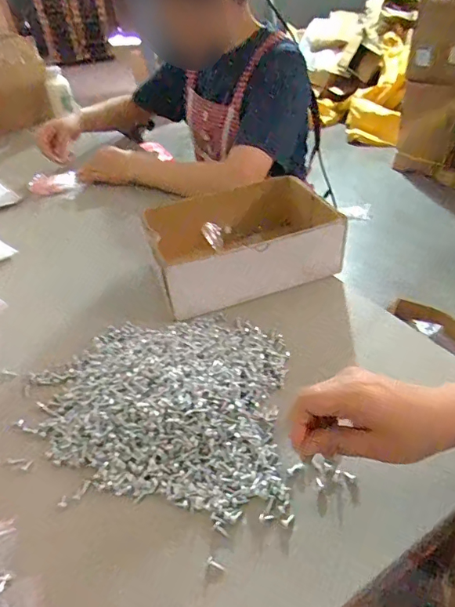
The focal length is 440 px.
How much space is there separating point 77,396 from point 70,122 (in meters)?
0.81

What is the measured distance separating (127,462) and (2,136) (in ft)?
3.93

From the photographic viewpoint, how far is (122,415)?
435 mm

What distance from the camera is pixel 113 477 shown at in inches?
16.20

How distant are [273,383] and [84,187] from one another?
71.5cm

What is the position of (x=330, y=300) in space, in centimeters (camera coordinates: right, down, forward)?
(14.9, -0.4, 64.3)

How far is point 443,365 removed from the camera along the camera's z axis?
57.8 centimetres

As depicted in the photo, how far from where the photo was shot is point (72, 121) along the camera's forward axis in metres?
1.06

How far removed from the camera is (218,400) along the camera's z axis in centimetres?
44.3

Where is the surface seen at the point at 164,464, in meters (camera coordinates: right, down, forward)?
(-0.057, 0.146, 0.412)

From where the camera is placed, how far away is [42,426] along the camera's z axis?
0.47 meters

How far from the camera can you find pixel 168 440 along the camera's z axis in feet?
1.38

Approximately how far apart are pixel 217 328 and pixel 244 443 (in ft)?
0.55

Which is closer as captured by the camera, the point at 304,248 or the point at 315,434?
the point at 315,434

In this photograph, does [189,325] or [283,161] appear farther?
[283,161]

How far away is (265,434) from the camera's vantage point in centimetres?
43.8

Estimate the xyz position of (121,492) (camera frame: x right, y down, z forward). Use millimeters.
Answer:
(-94, 168, 405)

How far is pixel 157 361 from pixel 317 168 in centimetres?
81.4

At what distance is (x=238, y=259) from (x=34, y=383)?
28.9 cm

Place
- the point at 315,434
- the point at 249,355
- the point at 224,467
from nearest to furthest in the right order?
the point at 315,434 < the point at 224,467 < the point at 249,355

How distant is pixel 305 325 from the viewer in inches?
25.25

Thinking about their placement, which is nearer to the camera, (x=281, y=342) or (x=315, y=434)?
(x=315, y=434)

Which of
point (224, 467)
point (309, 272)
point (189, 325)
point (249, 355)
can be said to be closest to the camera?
point (224, 467)
